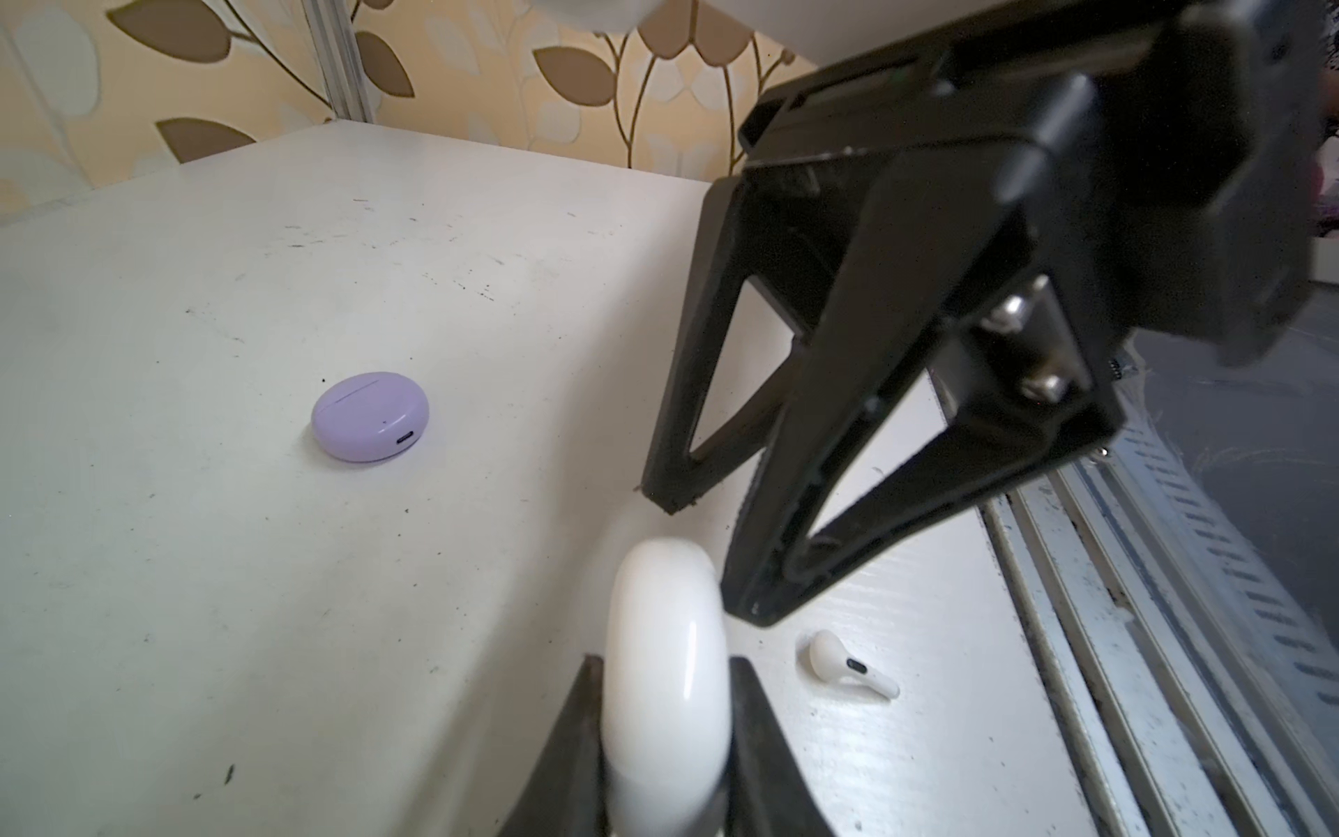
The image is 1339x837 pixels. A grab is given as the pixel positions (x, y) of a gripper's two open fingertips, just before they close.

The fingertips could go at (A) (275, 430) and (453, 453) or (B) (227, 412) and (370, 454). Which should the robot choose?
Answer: A

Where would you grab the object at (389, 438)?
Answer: [[293, 455], [450, 400]]

